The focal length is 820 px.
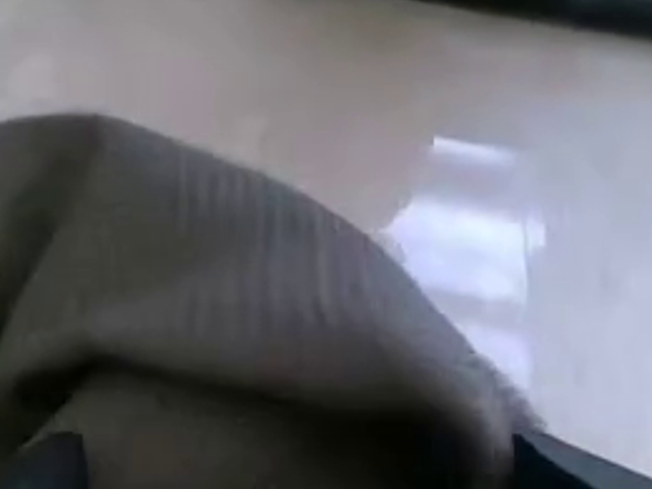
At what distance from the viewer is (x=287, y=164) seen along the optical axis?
0.954 feet

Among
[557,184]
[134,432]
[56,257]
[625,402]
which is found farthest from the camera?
[557,184]

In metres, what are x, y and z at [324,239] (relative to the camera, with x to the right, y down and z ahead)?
(-0.001, -0.001, 0.122)

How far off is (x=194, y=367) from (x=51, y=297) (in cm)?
3.0

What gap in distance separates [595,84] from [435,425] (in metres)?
0.283

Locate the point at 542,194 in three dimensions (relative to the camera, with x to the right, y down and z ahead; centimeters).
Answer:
(7.3, -1.6, 29.6)

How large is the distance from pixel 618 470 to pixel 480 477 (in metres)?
0.016

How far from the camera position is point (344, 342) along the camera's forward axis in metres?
0.104

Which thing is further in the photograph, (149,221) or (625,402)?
(625,402)

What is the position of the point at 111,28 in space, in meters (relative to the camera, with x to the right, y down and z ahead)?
(-0.089, -0.089, 0.339)

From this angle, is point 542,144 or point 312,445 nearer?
point 312,445

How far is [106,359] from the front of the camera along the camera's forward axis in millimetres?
109

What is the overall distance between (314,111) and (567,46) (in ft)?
0.418

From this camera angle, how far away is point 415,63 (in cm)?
34.8

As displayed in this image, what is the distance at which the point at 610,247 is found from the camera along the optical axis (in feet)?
0.921

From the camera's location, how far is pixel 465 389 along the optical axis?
102 millimetres

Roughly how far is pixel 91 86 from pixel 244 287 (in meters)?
0.220

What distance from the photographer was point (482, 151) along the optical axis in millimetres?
310

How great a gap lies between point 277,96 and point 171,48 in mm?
51

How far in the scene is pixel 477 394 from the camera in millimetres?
102

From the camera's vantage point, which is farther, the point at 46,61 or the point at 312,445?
the point at 46,61

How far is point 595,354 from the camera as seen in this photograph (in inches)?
9.63

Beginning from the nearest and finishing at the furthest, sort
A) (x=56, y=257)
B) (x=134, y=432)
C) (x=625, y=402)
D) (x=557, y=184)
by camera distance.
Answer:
(x=134, y=432)
(x=56, y=257)
(x=625, y=402)
(x=557, y=184)
